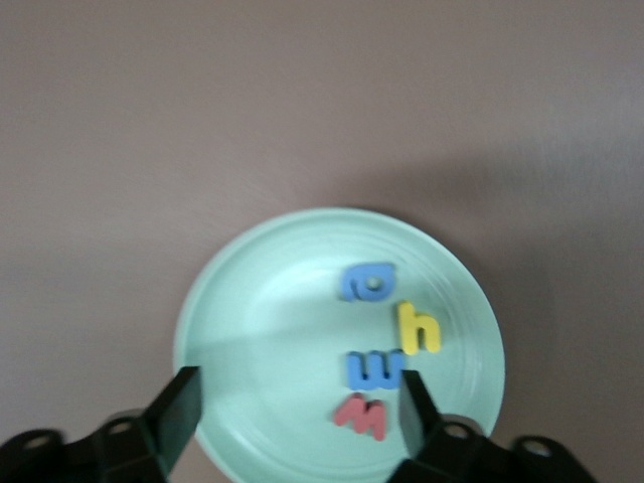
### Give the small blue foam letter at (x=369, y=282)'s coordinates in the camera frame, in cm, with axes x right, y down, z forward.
(2.9, 2.4, 25.3)

